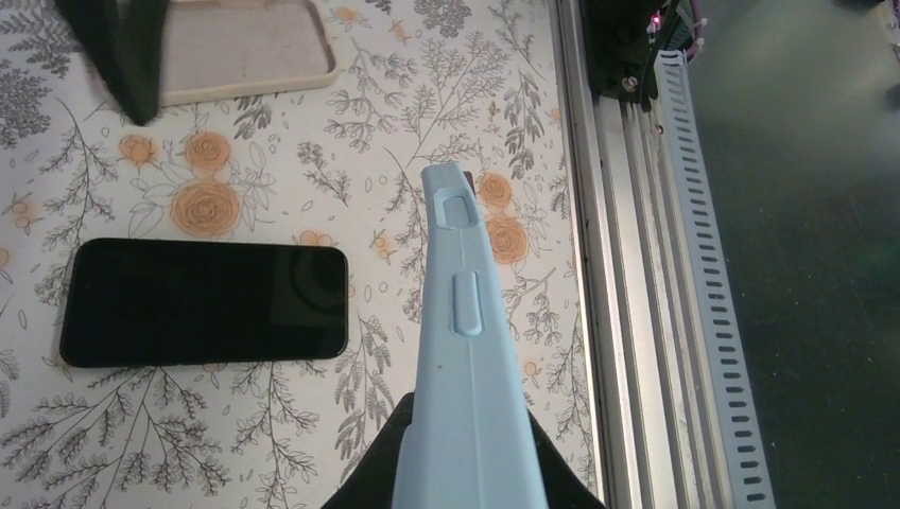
Considering only width, is the phone at (173, 302) too wide to pass between fingers opened to 11 cm?
no

answer left or right: which way must the phone at (173, 302) move to be horizontally centred in the image?
right

How must the floral cloth at (282, 169) translate in the camera frame (left/right, up/down, forward/back) to arrive where the phone at (173, 302) is? I need it in centimetres.
4.3 to the left, then 8.5 down, then 5.2 back

